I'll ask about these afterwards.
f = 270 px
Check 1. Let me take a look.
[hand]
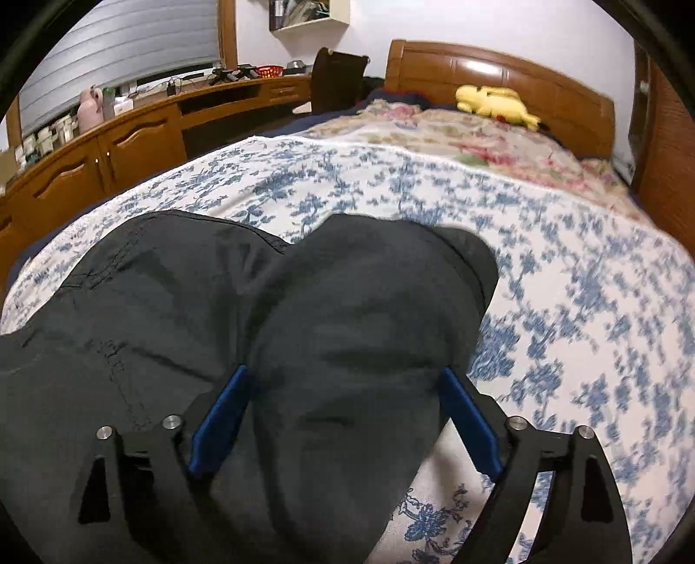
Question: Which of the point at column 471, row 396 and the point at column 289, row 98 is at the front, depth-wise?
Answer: Looks like the point at column 471, row 396.

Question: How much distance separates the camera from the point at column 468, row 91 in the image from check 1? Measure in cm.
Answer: Maybe 101.5 cm.

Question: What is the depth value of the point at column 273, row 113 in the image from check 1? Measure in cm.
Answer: Roughly 120.1 cm.

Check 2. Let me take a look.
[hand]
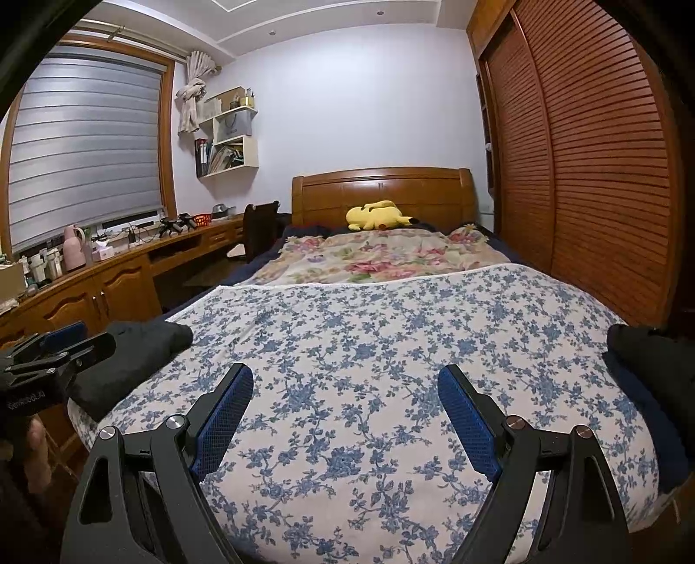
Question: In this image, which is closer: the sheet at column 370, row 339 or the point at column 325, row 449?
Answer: The point at column 325, row 449 is closer to the camera.

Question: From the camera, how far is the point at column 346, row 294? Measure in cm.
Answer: It's roughly 87.4 cm from the lens.

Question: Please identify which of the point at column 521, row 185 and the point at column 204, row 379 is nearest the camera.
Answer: Pretty sure it's the point at column 204, row 379.

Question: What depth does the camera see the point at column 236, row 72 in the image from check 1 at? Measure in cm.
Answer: Around 102.2 cm.

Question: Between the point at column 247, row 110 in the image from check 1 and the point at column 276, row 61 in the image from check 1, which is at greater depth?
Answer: The point at column 276, row 61 in the image from check 1 lies farther out.

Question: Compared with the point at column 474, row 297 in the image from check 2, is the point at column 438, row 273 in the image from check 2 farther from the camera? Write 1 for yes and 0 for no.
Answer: 1

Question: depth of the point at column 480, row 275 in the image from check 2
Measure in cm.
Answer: That's 82.5 cm.

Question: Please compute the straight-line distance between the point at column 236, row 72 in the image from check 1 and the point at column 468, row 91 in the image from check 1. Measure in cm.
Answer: It comes to 124.4 cm.

